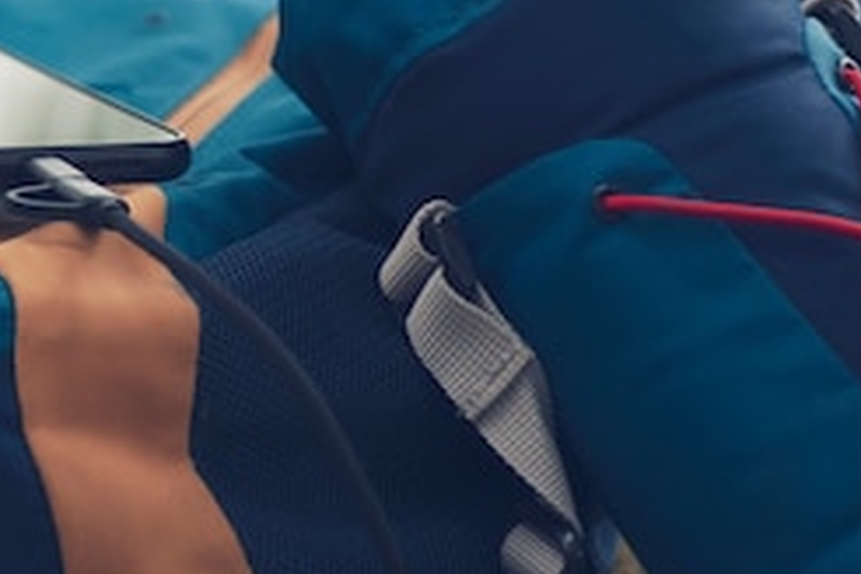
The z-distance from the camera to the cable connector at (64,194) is 37.1in.
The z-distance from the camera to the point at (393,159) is 37.5in.
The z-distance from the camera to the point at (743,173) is 36.0in.
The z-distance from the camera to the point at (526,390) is 36.8in.
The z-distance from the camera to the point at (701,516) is 35.5in.
